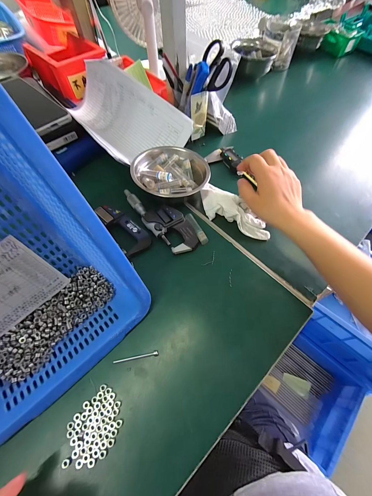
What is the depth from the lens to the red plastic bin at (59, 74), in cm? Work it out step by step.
Edge pixels: (23, 45), (86, 78)
Actual size parallel to the image plane ≈ 17.1 cm
Size in the image = √((86 - 23)² + (78 - 45)²) = 71 px
Focal length ≈ 220 px
Depth = focal length × actual size / size in the image = 220 × 17.1 / 71 = 53.0 cm
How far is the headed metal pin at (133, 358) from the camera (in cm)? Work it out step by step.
Edge pixels: (113, 363), (159, 352)
Actual size parallel to the image plane ≈ 5.9 cm
Size in the image = √((159 - 113)² + (363 - 352)²) = 47 px
Depth = focal length × actual size / size in the image = 220 × 5.9 / 47 = 27.6 cm
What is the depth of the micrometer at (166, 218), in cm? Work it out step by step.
Edge pixels: (125, 189), (191, 251)
Actual size parallel to the image plane ≈ 14.7 cm
Size in the image = √((191 - 125)² + (251 - 189)²) = 91 px
Depth = focal length × actual size / size in the image = 220 × 14.7 / 91 = 35.5 cm
